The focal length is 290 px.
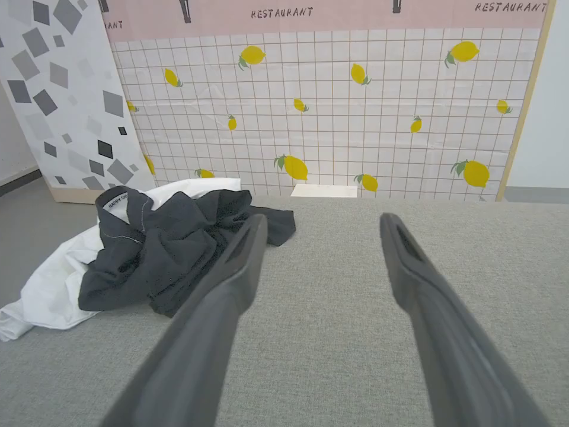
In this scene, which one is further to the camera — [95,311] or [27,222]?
[27,222]

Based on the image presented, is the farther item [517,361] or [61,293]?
[61,293]

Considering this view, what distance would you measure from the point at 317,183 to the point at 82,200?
3.427ft

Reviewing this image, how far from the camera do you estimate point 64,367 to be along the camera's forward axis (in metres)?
0.271

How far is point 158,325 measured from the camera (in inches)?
11.65

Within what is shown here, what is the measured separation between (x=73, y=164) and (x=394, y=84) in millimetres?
1251

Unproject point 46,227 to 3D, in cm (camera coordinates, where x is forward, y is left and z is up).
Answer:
(123.3, 96.1, -5.6)

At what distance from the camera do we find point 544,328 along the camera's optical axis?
0.232 m

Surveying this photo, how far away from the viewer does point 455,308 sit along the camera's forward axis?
2.90 inches

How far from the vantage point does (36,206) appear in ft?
4.538

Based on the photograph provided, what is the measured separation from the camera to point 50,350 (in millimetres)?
291

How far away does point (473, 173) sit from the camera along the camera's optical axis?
86.5 centimetres

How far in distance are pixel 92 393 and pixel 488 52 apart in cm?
100.4

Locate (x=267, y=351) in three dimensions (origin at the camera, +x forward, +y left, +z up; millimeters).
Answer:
(255, 15, -118)

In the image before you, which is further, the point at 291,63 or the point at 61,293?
the point at 291,63

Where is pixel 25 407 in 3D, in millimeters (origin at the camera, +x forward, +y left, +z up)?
(245, 211, -158)

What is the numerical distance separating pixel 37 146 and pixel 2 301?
0.631 meters

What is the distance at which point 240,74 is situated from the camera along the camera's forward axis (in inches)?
35.02

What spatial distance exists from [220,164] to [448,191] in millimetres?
797

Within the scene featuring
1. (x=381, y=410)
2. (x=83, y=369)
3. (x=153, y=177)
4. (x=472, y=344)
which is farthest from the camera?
(x=153, y=177)

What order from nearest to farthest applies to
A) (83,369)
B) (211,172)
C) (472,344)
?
1. (472,344)
2. (83,369)
3. (211,172)

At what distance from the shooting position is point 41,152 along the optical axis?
122.5 centimetres

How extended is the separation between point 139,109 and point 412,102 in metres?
0.902
